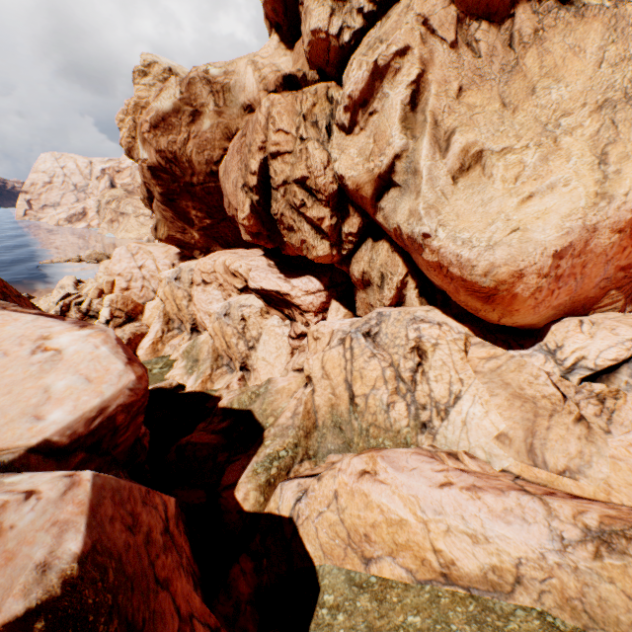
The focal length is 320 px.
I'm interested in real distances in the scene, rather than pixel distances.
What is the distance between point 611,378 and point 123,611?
1498 centimetres

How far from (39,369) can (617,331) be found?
1846 cm

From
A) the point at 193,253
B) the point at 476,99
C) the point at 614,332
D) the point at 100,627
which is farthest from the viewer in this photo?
the point at 193,253

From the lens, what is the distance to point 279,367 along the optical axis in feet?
77.8

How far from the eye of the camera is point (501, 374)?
11.7m

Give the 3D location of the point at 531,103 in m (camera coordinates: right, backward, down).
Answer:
(8.59, -12.58, -8.47)

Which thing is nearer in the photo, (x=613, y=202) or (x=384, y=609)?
(x=384, y=609)

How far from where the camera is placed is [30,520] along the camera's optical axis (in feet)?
15.6

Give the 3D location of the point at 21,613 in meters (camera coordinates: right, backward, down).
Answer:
(-3.70, -3.97, 3.74)

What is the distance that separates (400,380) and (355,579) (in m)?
6.57

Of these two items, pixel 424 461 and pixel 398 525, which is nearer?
pixel 398 525

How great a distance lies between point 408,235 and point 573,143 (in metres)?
6.78

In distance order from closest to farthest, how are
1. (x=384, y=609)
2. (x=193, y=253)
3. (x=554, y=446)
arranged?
(x=384, y=609) < (x=554, y=446) < (x=193, y=253)

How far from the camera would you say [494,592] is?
7453mm

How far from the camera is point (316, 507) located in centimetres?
1030

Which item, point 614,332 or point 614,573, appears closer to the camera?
point 614,573

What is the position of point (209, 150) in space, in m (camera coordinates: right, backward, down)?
(-8.21, -24.45, -12.80)

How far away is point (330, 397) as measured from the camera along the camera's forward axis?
14.7 meters

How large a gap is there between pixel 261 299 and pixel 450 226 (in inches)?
668

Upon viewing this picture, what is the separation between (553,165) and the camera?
36.6 ft

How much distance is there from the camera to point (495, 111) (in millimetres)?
12602

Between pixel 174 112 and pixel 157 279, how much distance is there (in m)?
20.2

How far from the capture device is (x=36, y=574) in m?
4.34
